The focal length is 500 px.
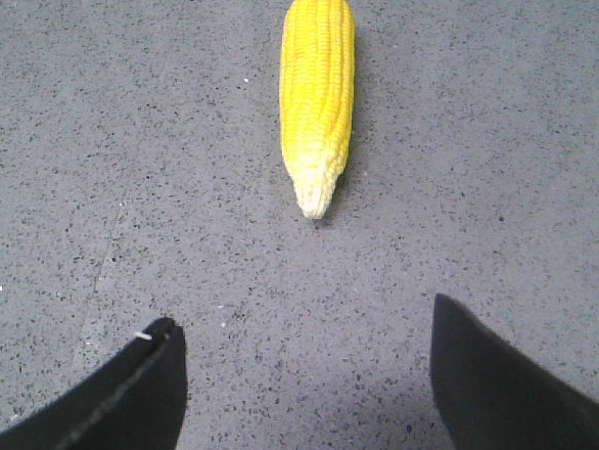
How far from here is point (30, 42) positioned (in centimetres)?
39.8

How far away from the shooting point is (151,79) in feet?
1.237

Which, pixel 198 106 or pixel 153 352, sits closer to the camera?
pixel 153 352

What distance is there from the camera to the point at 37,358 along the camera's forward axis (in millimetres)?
269

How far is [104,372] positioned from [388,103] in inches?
12.27

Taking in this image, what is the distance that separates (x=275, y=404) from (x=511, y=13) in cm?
36.0

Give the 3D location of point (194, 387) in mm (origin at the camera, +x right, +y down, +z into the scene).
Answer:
(-53, 83, 261)

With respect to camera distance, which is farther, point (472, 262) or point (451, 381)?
point (472, 262)

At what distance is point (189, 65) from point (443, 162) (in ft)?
0.666

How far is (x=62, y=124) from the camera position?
352mm

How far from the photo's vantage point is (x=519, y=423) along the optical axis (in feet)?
0.251

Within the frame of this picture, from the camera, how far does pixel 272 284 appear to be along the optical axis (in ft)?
0.950

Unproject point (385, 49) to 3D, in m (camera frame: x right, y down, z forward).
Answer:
(0.068, -0.137, 0.392)

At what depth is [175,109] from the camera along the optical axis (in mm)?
361

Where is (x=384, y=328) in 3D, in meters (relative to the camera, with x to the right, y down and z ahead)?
(0.046, 0.056, 0.275)

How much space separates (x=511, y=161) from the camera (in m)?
0.334

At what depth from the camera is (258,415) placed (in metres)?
0.253

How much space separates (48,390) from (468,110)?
31.3cm

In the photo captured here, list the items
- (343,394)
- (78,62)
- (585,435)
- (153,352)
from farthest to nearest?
(78,62), (343,394), (153,352), (585,435)

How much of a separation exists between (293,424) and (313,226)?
114 mm

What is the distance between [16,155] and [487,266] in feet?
1.010

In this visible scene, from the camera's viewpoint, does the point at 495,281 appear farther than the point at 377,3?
No

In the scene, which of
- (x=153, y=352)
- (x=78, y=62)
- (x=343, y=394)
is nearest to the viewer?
(x=153, y=352)
